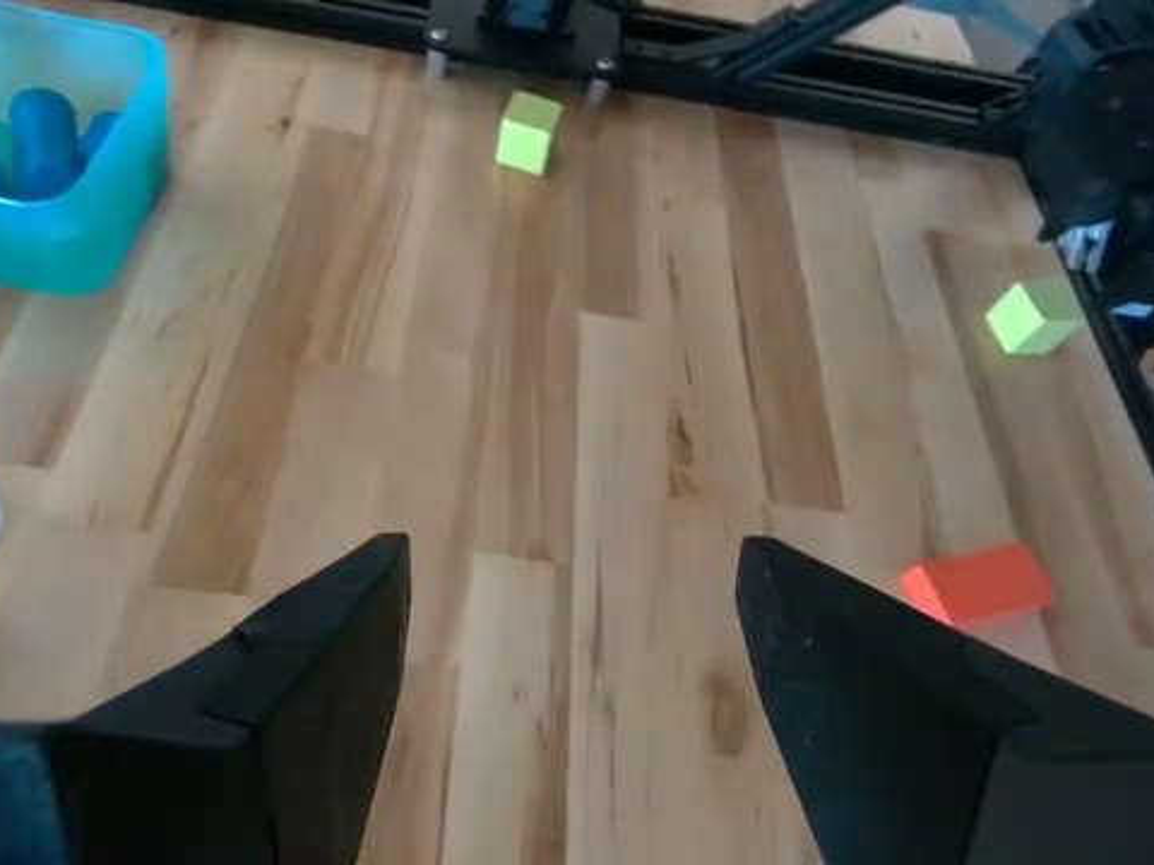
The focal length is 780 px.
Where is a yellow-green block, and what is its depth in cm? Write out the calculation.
Pixel: (1032, 315)
Opposite edges: (1029, 285), (1039, 351)
Size in the image = √((1039 - 1029)² + (351 - 285)²) = 67 px
True size ≈ 3.9 cm
Distance from the camera = focal length · true size / size in the image = 780 · 3.9 / 67 = 45.4 cm
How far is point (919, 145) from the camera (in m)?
0.55
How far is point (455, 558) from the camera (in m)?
0.33
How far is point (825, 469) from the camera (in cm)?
38.6
